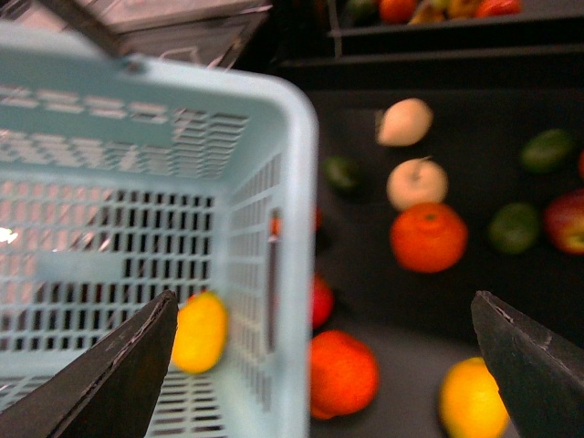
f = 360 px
Is it the case that the lemon at [201, 330] lies farther from the camera than the dark shelf tray at [382, 274]?
(1) Yes (2) No
Answer:
(2) No
Report the depth value at the point at [246, 264].
(1) 22.8 cm (2) 35.4 cm (3) 14.7 cm
Answer:
(2) 35.4 cm
Which sits in front relative to the camera, the point at [37, 301] or the point at [562, 385]?
(1) the point at [37, 301] (2) the point at [562, 385]
Answer:
(2) the point at [562, 385]
Kindly provide the distance between the point at [370, 171] and the lemon at [201, 330].
(1) 21.2 cm (2) 41.3 cm
Answer:
(2) 41.3 cm
Does the point at [359, 170] lie farther from the camera than the point at [186, 306]?
(1) Yes (2) No
Answer:
(1) Yes
